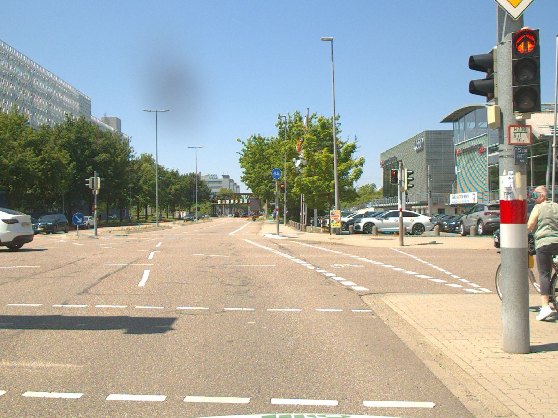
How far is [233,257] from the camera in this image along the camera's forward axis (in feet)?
55.6

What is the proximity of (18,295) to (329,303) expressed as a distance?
17.4ft

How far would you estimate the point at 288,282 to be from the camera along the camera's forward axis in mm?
11407

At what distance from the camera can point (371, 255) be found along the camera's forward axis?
17.7 metres

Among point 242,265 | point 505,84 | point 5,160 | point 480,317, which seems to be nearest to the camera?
point 505,84

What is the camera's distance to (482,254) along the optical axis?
17820mm

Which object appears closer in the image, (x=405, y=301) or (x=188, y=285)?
(x=405, y=301)

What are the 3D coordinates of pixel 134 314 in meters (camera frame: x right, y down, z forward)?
(-2.05, 1.42, 7.94)

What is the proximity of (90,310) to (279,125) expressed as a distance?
58350mm

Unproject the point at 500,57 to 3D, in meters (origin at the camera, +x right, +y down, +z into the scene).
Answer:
(2.45, -1.60, 6.24)

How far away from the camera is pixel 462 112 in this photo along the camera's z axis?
6112 cm

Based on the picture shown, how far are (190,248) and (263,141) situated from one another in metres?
45.0

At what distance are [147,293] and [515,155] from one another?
4547cm

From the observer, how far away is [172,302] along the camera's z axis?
897 cm

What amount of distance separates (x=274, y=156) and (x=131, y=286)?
53.2 meters

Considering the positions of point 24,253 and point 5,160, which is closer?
point 24,253

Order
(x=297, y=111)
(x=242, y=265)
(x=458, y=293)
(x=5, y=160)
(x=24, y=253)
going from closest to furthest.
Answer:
(x=458, y=293), (x=242, y=265), (x=24, y=253), (x=5, y=160), (x=297, y=111)

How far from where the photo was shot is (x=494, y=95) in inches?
253

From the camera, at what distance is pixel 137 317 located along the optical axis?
7750mm

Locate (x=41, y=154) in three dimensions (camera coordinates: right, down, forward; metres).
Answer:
(-28.26, -6.14, 66.82)

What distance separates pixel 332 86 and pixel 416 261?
646 inches

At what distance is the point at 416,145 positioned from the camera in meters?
78.8

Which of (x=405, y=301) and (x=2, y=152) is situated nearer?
(x=405, y=301)
